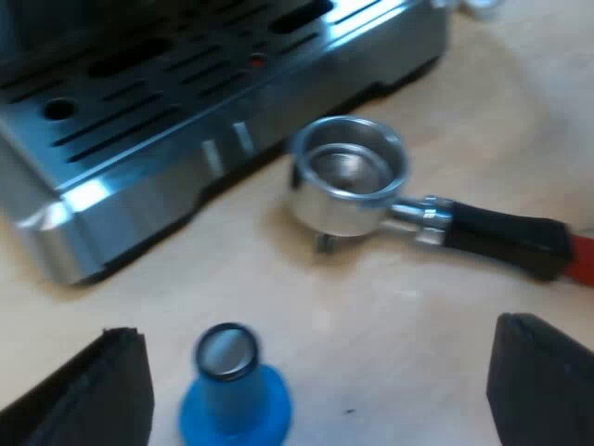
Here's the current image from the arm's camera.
Depth reading at the tamper at 232,386? No need to be exact. Say it as you would aloud.
twenty centimetres

Compared with the surface at 205,248, is the surface at 383,395 closer to the camera? Yes or no?
yes

Now find how far the metal holder at 351,177 is from the tamper at 232,386. No need to be exact. Say it as you would aloud.
fourteen centimetres

Estimate the true distance between the surface at 190,141 and the surface at 389,303. No need to be exact. Say it as you would aloud.
fourteen centimetres

Can you tell if the metal holder at 351,177 is more than 20 centimetres away from the camera? Yes or no?
yes

What's the z-distance of the surface at 389,303 from the camera? No need to be exact. Say it as you would aloud.
thirty-one centimetres

For my depth test, please say which of the surface at 143,394 and the surface at 528,231 is the farther object.
the surface at 528,231

How far from the camera would you say the surface at 206,185 is? No need to be exact. Say it as you would aloud.
thirty-two centimetres

